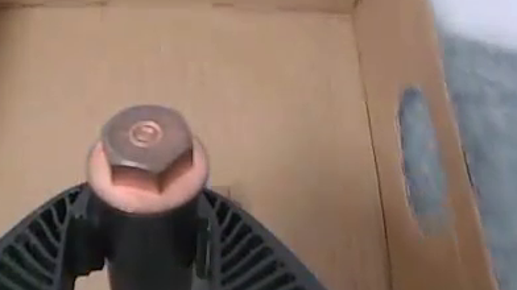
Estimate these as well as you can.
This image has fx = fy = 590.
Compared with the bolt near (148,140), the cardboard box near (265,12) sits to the right in the photo.
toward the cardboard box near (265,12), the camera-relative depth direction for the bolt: farther
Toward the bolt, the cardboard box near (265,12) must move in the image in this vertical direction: down.
